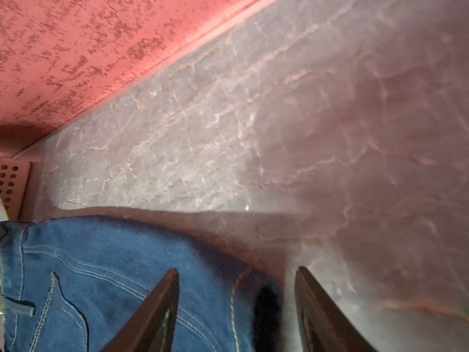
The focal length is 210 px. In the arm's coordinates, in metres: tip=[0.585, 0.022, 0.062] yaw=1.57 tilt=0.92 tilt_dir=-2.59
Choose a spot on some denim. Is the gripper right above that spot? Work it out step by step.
Denim: pixel (82, 268)
Spot straight below the gripper: (268, 266)
Offset right in the picture ≈ -0.216 m
Offset up in the picture ≈ -0.018 m
Picture right, in the arm's axes = (cos(yaw), sin(yaw)) = (cos(1.57), sin(1.57)) = (0.001, 1.000)
Picture up, in the arm's axes = (-sin(yaw), cos(yaw)) = (-1.000, 0.001)
Move = offset right * picture right + offset up * picture up = -0.216 * (0.001, 1.000) + (-0.018) * (-1.000, 0.001) = (0.018, -0.216) m
Goal = tip + move = (0.585, 0.022) + (0.018, -0.216) = (0.603, -0.194) m
Length of the move = sqrt(0.018^2 + (-0.216)^2) = 0.217 m
Lined up (within 0.02 m)? 0.217 >= 0.02, so no
